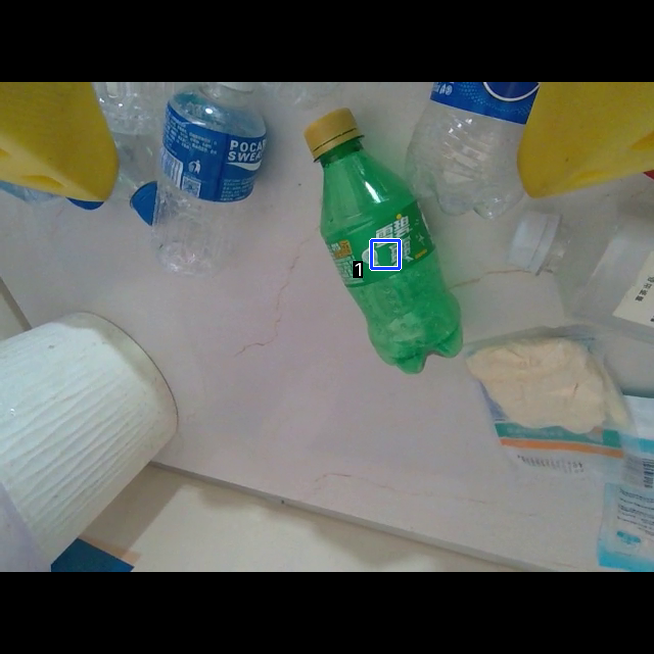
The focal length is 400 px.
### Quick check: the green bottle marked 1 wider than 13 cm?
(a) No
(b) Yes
(a) No

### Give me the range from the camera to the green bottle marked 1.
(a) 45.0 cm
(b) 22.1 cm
(b) 22.1 cm

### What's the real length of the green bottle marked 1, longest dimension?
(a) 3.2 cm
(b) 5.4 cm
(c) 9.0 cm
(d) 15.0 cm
(d) 15.0 cm

